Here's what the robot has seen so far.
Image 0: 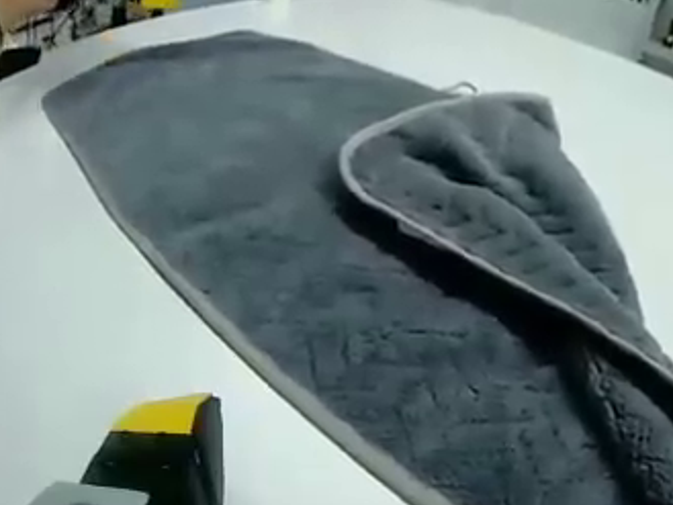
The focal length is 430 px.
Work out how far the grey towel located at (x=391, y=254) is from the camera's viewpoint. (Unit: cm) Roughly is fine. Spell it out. Twenty-three centimetres.
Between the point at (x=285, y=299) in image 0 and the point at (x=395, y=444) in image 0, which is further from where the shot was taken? The point at (x=285, y=299) in image 0.
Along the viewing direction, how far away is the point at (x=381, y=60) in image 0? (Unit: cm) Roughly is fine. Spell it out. Fifty-two centimetres.
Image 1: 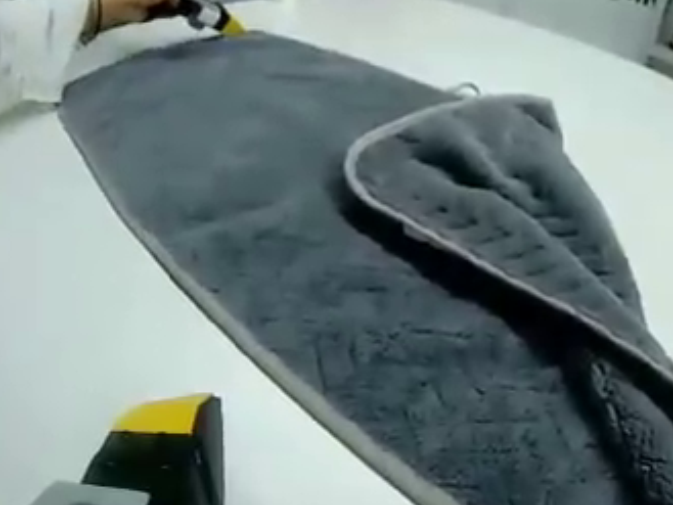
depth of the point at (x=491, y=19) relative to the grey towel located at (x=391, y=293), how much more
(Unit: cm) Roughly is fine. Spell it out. Sixty-five centimetres.
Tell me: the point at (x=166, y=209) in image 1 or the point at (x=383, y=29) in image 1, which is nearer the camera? The point at (x=166, y=209) in image 1.
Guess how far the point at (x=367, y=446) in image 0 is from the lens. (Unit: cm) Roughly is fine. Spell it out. Fifteen centimetres.
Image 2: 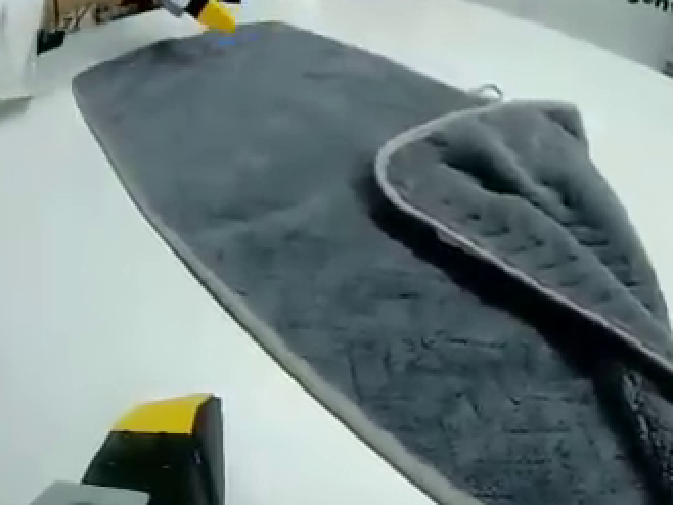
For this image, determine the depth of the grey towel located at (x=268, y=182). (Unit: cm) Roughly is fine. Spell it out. Twenty-seven centimetres.
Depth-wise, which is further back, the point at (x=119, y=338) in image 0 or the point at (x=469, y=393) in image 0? The point at (x=119, y=338) in image 0.
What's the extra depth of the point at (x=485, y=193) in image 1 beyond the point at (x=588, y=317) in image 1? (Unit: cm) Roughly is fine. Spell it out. Eight centimetres.
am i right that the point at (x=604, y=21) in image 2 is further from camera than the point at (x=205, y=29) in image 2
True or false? True.
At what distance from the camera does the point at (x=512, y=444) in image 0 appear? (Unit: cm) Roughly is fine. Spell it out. Fifteen centimetres.
